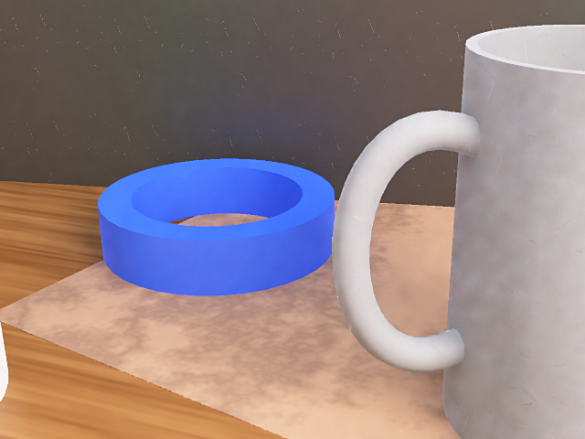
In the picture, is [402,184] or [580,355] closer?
[580,355]

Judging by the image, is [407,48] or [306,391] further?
[407,48]

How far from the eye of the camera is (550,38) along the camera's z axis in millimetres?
244

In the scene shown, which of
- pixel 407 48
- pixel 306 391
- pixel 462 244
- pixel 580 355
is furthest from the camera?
pixel 407 48

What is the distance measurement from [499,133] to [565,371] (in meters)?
0.062

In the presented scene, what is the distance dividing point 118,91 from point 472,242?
0.259 metres

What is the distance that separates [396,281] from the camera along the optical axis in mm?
335

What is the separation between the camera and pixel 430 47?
15.20 inches

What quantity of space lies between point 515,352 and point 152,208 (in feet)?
0.713

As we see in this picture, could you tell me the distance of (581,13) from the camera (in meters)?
0.368

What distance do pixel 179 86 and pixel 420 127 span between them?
0.236 m

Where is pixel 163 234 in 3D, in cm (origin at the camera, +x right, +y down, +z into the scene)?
(-5.1, 0.6, 32.1)

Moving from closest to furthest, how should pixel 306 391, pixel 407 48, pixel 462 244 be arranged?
1. pixel 462 244
2. pixel 306 391
3. pixel 407 48

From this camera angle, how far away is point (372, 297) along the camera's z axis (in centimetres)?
22.0

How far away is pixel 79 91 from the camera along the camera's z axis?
0.429 m

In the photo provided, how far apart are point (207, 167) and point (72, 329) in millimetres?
124

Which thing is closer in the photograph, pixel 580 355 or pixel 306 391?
pixel 580 355

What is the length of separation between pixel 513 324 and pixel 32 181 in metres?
0.320

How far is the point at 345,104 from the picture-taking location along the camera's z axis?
1.326 ft

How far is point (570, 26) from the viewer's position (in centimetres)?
24.3

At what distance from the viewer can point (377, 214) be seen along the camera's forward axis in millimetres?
404

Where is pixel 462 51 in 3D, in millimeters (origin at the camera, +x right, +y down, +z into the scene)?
(80, -79, 384)

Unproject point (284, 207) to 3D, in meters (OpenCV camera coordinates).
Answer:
(-0.004, -0.006, 0.392)
